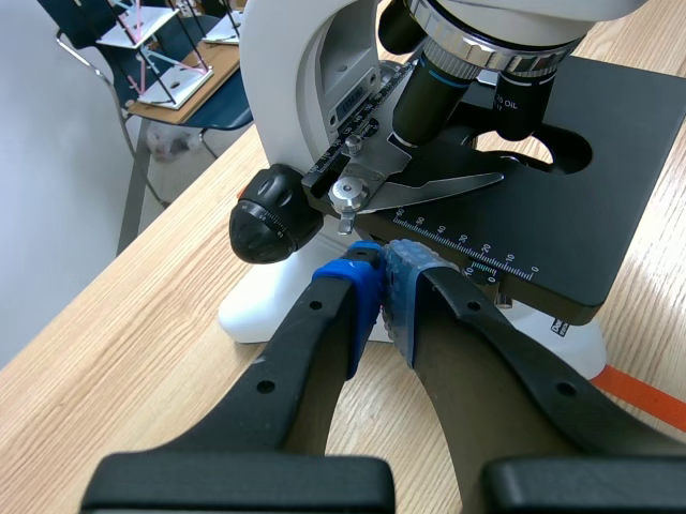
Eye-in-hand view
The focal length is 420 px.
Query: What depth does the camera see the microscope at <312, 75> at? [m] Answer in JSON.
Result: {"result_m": 0.194}
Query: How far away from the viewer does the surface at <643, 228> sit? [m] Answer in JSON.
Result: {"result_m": 0.361}
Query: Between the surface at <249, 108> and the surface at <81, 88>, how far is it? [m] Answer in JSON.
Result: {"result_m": 0.607}
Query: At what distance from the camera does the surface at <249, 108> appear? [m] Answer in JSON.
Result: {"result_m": 1.018}
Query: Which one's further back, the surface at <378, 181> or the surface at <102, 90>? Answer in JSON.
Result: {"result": "surface at <102, 90>"}
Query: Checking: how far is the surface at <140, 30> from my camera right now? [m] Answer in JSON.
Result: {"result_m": 0.950}
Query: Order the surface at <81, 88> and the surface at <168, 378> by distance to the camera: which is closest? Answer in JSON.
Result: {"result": "surface at <168, 378>"}
